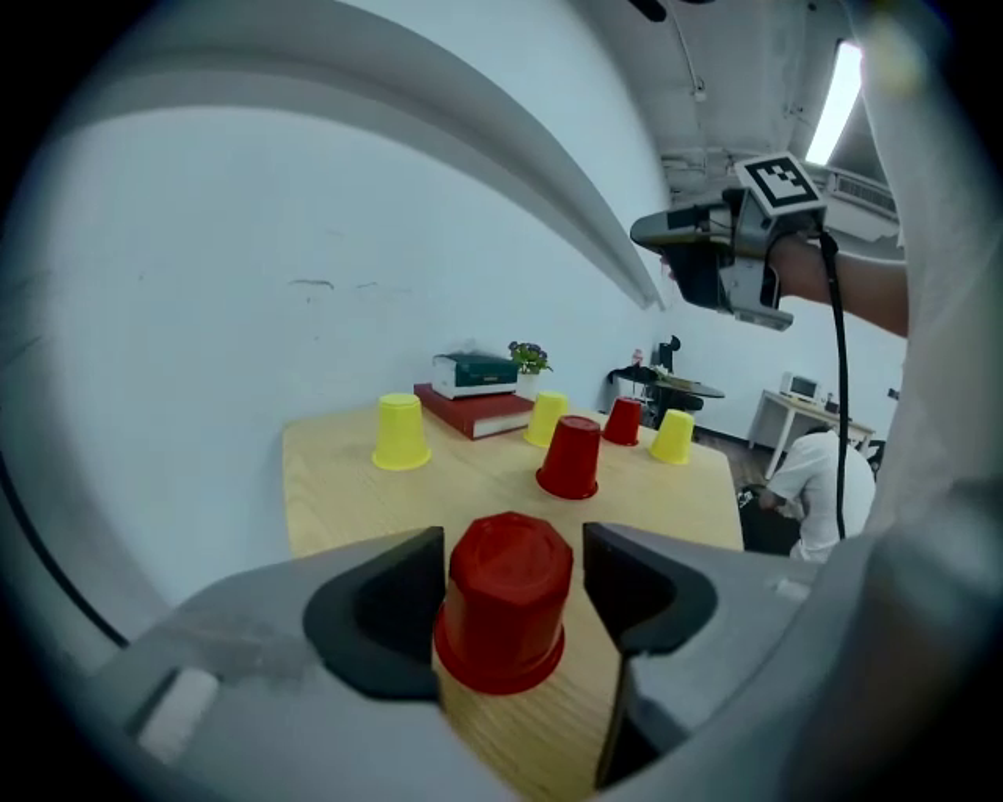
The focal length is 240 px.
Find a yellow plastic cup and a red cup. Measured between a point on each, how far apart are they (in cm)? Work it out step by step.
Yellow plastic cup: at (669, 447), depth ≈ 33.7 cm
Red cup: at (566, 475), depth ≈ 24.0 cm
Difference across the image ≈ 20.1 cm
Depth difference = 33.7 − 24.0 = 9.7 cm
Total distance = √(difference across the image² + depth difference²) = √(20.1² + 9.7²) = 22.3 cm
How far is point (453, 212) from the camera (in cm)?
47.2
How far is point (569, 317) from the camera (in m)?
1.006
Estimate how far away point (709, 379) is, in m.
2.415
